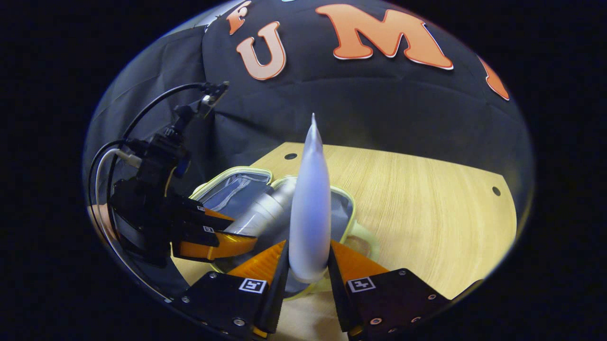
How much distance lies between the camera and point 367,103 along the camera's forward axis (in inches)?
16.40

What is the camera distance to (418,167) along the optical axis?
411 millimetres

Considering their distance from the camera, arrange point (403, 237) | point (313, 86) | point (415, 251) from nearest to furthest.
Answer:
point (415, 251) → point (403, 237) → point (313, 86)

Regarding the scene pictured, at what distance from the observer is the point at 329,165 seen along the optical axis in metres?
0.53

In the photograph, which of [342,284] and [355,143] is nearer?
[342,284]

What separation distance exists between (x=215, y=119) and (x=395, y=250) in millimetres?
1073

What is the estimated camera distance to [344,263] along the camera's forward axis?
0.09m

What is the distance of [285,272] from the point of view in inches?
3.66

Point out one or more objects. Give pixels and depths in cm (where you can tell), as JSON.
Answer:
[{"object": "case", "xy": [348, 208]}, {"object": "tube", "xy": [310, 199], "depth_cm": 10.3}, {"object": "bottle", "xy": [265, 213]}]

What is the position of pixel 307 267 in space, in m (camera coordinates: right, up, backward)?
(0.002, -0.081, -0.096)

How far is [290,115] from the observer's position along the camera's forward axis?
1.995 ft

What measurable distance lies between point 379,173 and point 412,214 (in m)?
0.19

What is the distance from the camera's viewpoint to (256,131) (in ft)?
2.56

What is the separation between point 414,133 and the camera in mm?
403

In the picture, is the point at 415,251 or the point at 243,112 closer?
the point at 415,251

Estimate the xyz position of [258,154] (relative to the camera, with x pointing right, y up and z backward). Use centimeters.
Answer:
(-26.7, 13.1, -84.5)

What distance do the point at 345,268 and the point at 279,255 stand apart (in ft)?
0.20

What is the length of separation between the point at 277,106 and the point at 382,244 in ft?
2.20
